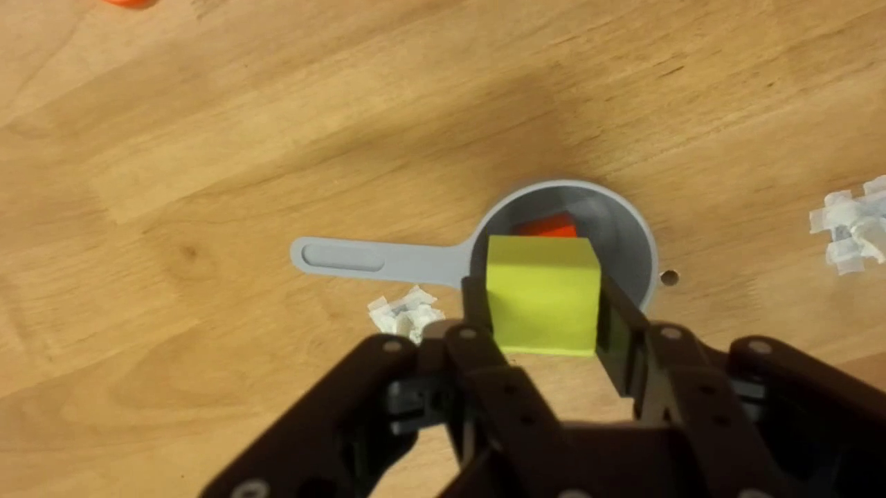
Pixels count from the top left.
Would a camera move just long enough to touch the yellow-green block at pixel (543, 268) be too short to touch the gray measuring cup?
=> yes
Raising the minimum range of a depth filter until one of the yellow-green block at pixel (543, 268) or the gray measuring cup is dropped, which goes first?
=> the yellow-green block
